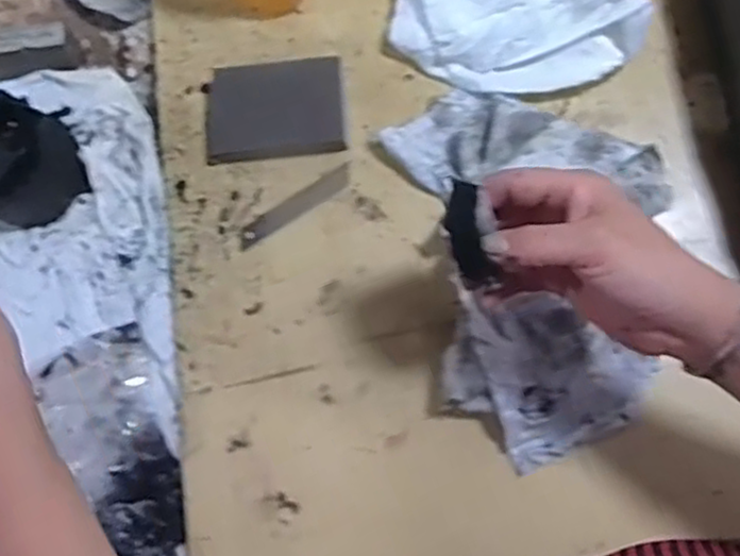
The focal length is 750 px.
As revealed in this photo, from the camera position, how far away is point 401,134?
1.829ft

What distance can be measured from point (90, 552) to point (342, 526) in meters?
0.180

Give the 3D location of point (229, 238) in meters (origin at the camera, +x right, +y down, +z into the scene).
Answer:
(-0.106, -0.031, 0.576)

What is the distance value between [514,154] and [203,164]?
241 millimetres

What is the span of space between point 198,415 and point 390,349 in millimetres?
147

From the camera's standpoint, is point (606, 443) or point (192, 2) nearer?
point (606, 443)

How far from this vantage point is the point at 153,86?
23.96 inches

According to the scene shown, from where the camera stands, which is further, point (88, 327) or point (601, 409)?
point (88, 327)

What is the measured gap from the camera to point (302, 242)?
57.3 cm

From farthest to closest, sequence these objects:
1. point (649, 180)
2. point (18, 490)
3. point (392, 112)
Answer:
point (392, 112)
point (649, 180)
point (18, 490)

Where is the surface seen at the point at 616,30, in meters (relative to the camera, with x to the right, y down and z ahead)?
(0.192, -0.193, 0.558)

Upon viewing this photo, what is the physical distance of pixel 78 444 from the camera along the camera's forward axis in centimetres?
55.8

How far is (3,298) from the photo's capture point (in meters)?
0.599

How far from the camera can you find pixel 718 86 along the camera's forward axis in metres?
0.544

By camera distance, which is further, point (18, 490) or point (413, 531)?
point (413, 531)

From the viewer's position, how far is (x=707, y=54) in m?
0.554

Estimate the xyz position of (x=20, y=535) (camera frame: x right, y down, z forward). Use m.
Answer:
(-0.177, 0.129, 0.408)

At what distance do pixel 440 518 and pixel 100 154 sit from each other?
375 mm

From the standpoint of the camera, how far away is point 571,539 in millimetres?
525

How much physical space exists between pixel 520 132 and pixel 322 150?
156 millimetres

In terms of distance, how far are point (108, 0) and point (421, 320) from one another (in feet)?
1.211

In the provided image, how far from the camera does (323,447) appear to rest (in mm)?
554

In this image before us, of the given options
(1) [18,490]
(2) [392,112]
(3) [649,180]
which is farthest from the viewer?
(2) [392,112]
